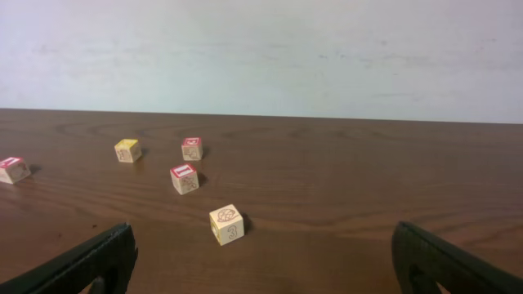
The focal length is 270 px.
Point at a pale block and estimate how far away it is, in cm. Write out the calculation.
Pixel: (225, 216)
Edges: (220, 208), (234, 240)
Size in the image = √((234 - 220)² + (240 - 208)²) = 35 px
Physical size ≈ 4.0 cm
Distance = focal length × physical size / size in the image = 270 × 4.0 / 35 = 30.9 cm
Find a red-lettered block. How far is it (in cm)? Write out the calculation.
Pixel: (191, 146)
Edges: (192, 138), (192, 160)
Size in the image = 160 - 138 = 22 px
Physical size ≈ 3.8 cm
Distance = focal length × physical size / size in the image = 270 × 3.8 / 22 = 46.6 cm
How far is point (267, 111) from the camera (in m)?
0.640
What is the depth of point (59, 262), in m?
0.068
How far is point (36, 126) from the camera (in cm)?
60.4
